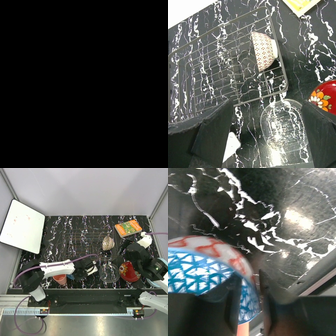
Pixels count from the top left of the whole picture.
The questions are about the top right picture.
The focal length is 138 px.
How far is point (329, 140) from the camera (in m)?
0.08
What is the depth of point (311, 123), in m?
0.11
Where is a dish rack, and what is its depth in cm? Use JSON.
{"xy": [221, 75], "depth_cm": 53.2}
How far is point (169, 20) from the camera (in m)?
0.68
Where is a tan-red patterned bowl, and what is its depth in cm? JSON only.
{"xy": [263, 51], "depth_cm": 35.4}
